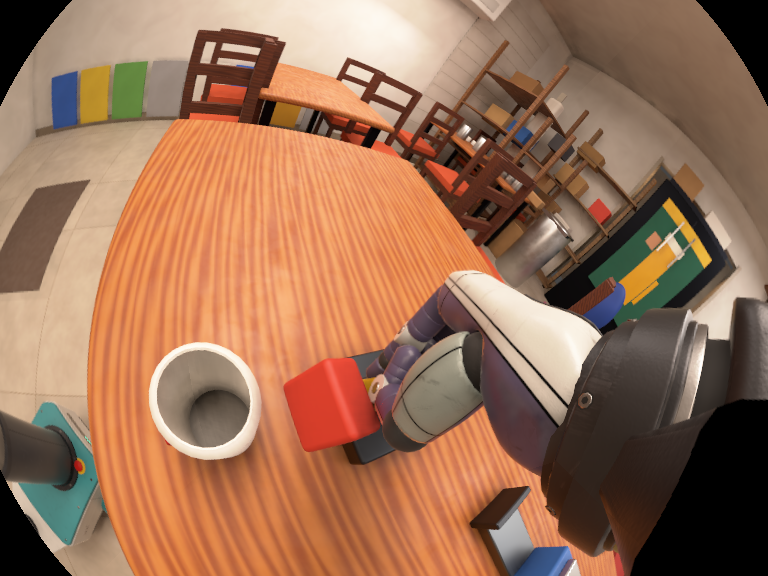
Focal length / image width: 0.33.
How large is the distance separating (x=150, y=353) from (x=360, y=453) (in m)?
0.23

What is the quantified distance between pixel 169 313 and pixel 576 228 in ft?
12.84

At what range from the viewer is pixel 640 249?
5.819 ft

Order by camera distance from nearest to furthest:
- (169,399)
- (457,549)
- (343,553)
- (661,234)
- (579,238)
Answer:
(169,399), (343,553), (457,549), (661,234), (579,238)

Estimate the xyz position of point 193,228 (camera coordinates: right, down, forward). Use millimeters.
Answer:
(-267, -83, 283)

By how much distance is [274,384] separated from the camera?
9.20 inches

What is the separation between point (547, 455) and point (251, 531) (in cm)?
25.2

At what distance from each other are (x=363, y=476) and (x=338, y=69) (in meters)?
2.92

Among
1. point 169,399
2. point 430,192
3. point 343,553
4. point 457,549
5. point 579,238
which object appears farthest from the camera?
point 579,238

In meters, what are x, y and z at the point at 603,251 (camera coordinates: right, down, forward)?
(2.555, -0.425, 2.188)

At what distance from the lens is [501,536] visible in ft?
0.64

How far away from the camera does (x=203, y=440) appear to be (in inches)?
6.32

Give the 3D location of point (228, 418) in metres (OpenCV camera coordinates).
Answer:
(-0.145, 0.121, 0.186)

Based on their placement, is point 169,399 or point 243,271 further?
point 243,271

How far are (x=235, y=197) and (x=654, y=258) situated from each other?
342.0cm

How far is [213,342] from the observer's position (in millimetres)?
223

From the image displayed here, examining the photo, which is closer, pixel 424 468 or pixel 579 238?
pixel 424 468

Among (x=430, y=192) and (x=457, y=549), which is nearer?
(x=457, y=549)

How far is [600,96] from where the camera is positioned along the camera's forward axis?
1.96 metres

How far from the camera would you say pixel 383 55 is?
6.106 ft

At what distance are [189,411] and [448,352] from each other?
235mm

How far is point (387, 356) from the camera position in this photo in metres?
0.15

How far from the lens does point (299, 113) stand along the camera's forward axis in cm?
214.7
